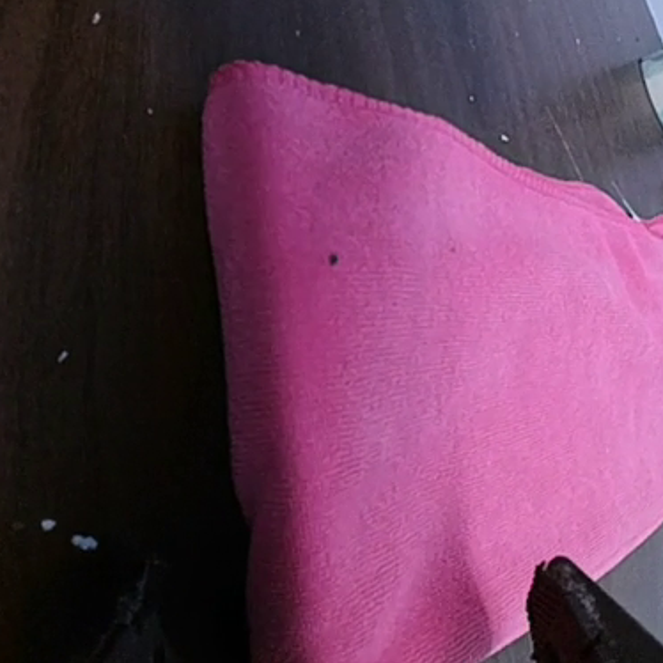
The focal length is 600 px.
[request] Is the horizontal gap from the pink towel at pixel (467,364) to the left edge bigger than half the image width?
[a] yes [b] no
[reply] a
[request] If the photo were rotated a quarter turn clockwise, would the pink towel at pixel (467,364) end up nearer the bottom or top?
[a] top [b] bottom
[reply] b
